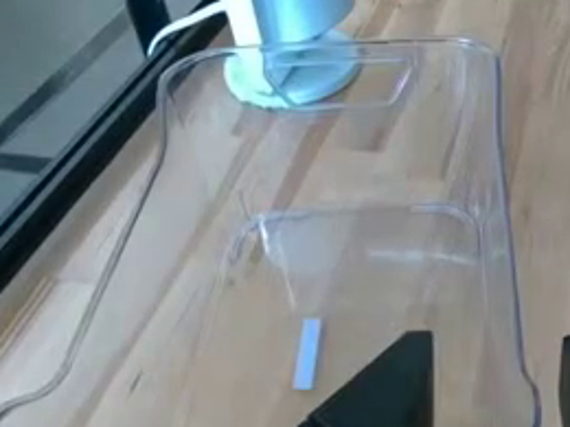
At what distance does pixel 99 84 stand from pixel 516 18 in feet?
6.572

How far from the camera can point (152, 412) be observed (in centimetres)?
36.1

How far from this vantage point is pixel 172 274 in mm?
433

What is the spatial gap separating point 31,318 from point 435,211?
0.770 ft

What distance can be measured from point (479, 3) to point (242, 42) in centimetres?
23.0

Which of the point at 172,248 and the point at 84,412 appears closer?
the point at 84,412

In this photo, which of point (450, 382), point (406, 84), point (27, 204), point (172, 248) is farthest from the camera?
point (406, 84)

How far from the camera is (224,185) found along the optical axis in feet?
1.600

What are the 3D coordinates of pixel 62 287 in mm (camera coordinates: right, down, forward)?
(-124, 43, 443)

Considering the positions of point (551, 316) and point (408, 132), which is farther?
point (408, 132)

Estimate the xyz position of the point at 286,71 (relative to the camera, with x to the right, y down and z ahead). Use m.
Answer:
(0.003, -0.104, 0.537)

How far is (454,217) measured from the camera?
16.43 inches

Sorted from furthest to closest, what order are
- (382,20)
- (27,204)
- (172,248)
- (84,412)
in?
(382,20) > (27,204) > (172,248) > (84,412)

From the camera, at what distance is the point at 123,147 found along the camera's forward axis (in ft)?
1.783

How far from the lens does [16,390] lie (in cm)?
39.2

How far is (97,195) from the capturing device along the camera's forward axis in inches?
19.90

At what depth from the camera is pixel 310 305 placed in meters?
0.391

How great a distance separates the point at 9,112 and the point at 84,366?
2.144 meters

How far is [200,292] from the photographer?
1.367 ft

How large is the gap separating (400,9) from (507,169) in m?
0.246

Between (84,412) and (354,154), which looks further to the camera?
(354,154)

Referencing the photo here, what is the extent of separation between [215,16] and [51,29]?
2.341 metres

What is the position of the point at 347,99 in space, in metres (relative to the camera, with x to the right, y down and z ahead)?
(0.048, -0.084, 0.534)
